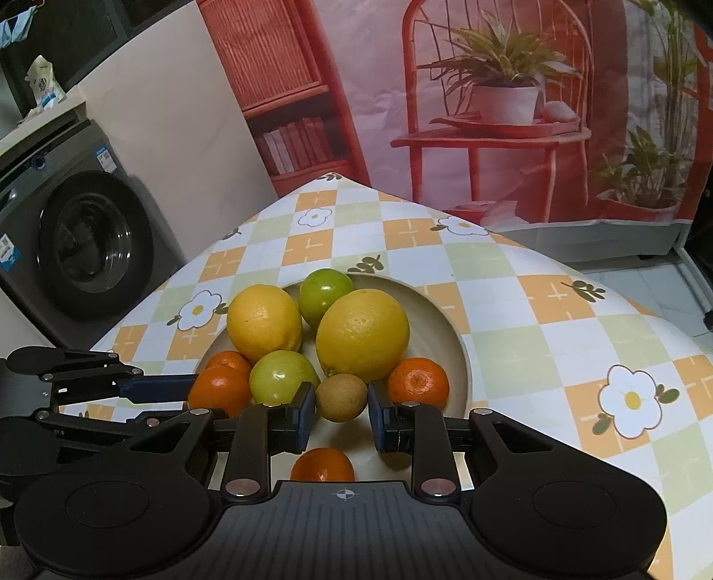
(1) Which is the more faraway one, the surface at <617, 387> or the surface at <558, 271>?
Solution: The surface at <558, 271>
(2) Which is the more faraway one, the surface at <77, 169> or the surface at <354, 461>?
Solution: The surface at <77, 169>
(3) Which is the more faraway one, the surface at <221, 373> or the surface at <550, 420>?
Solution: The surface at <221, 373>
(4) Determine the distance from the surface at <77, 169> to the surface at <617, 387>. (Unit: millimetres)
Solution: Around 1309 millimetres
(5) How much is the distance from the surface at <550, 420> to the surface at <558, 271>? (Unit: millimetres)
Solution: Around 149 millimetres
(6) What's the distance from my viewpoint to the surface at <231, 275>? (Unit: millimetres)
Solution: Around 361 millimetres
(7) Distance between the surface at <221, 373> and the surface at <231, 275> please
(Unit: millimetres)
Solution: Around 177 millimetres
